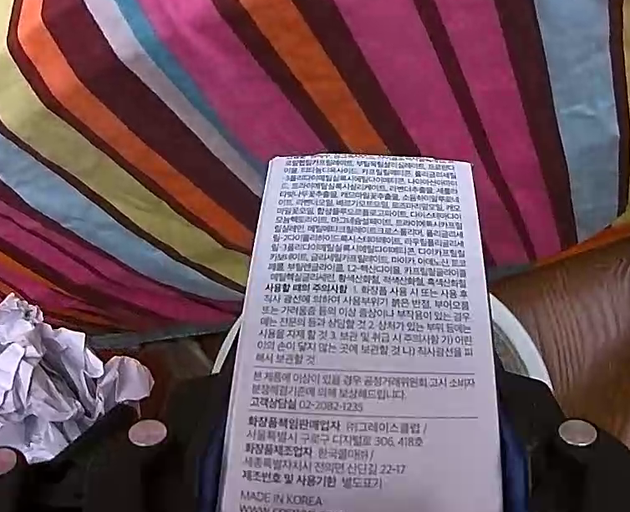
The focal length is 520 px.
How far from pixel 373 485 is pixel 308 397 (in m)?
0.019

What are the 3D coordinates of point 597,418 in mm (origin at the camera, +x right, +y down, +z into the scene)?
(288, 178, 458)

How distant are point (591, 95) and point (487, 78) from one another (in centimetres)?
5.5

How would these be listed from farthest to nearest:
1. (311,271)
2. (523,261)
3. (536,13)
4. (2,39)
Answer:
(523,261) > (2,39) > (536,13) > (311,271)

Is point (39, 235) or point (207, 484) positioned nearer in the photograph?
point (207, 484)

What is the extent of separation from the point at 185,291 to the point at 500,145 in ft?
0.818

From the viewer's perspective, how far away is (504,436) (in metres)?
0.082

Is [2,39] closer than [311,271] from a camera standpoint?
No

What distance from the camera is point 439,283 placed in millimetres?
99

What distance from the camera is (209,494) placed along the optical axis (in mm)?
78

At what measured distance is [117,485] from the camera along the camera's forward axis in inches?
2.71

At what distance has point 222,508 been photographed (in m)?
0.079

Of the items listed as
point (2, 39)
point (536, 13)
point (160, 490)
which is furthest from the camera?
point (2, 39)

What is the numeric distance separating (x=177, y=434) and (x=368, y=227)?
0.056m

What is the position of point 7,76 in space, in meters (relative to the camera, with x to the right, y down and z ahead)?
(-0.140, -0.075, 0.190)

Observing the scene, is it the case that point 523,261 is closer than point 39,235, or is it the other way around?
point 39,235

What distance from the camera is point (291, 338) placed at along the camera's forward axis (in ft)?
0.311

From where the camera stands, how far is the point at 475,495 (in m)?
0.077

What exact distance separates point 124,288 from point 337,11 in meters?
0.281

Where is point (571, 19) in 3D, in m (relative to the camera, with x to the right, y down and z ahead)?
(0.097, -0.089, 0.162)

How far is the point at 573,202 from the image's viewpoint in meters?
0.294

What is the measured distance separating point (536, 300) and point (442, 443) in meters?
0.481

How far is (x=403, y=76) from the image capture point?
0.630ft
